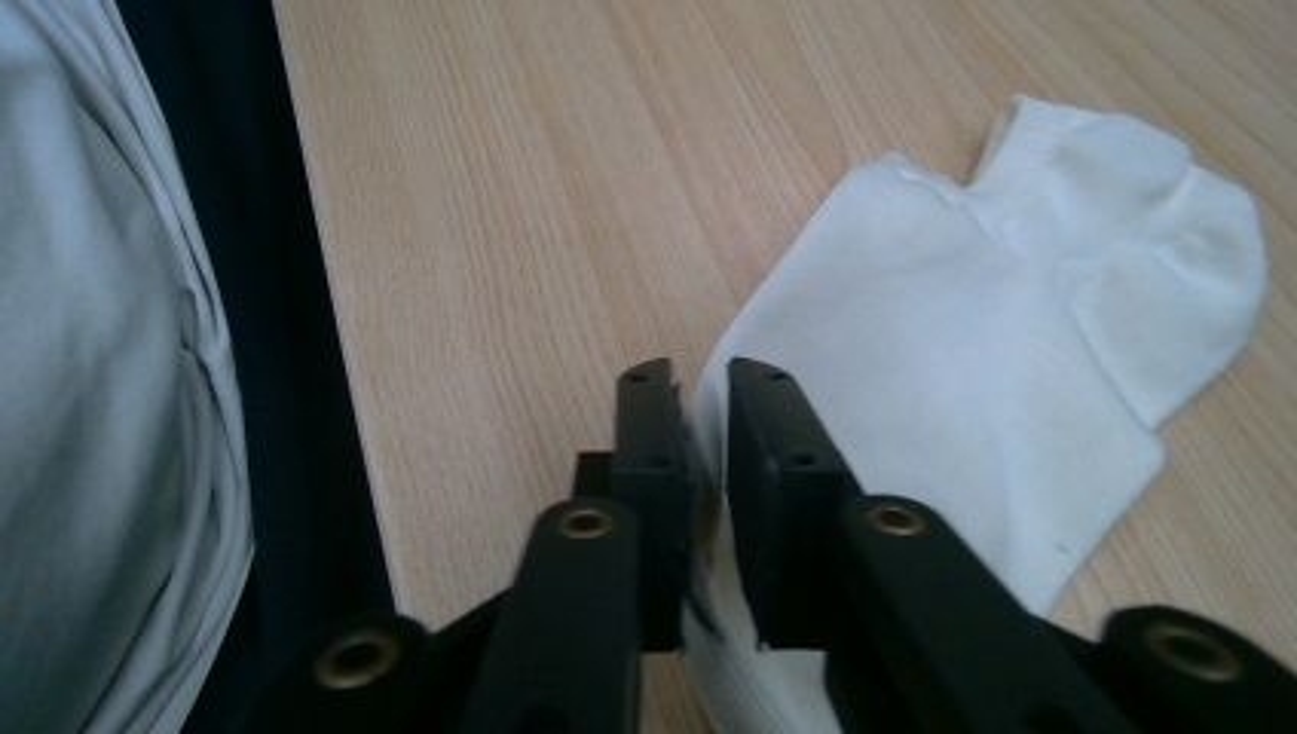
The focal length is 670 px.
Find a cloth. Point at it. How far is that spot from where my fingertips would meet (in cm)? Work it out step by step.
Where the fingertips would meet: at (700, 405), depth ≈ 11.2 cm
Cloth: at (998, 316), depth ≈ 13.3 cm
Ahead = object depth - fingertip depth = 13.3 - 11.2 = 2.1 cm
Right of the fingertips ≈ 6.2 cm
Down from the fingertips ≈ -1.7 cm
Total distance = sqrt(ahead^2 + right^2 + down^2) = sqrt(2.1^2 + 6.2^2 + (-1.7)^2) = 6.8 cm
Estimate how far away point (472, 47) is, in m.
0.17
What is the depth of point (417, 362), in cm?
13.6
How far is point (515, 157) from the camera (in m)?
0.16
